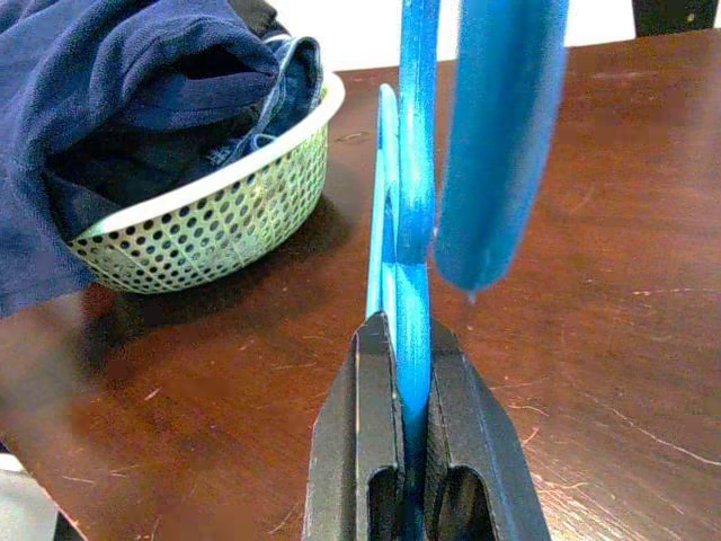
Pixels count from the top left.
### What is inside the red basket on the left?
The basket is pale green, not red; it holds dark blue fabric

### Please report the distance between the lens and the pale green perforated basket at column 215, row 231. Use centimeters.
25.5 centimeters

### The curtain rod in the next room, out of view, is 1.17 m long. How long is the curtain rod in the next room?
1.17 m

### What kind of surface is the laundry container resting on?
A dark brown, scratched wooden surface

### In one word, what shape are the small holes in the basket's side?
Round

